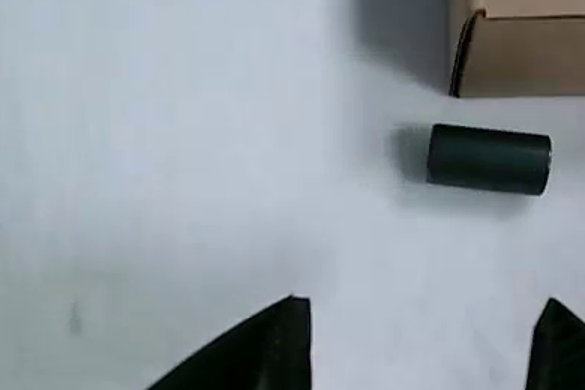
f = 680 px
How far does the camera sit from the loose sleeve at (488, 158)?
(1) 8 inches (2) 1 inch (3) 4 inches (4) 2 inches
(1) 8 inches
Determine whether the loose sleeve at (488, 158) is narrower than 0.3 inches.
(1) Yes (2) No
(2) No
